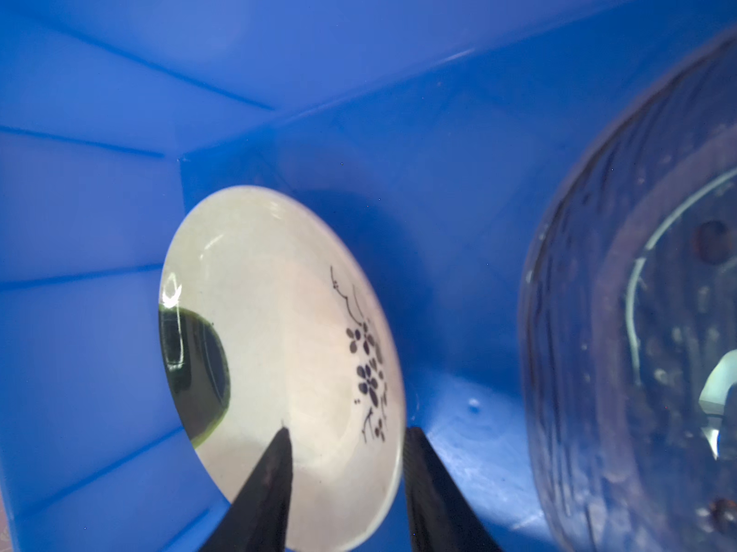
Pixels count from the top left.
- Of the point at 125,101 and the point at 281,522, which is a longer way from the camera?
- The point at 125,101.
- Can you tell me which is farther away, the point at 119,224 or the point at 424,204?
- The point at 119,224.
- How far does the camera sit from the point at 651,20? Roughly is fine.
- About 0.08 meters.
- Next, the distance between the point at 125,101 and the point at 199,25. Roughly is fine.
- About 0.06 meters.
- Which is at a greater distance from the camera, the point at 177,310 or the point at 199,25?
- The point at 177,310.
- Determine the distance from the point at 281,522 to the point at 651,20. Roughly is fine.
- About 0.15 meters.
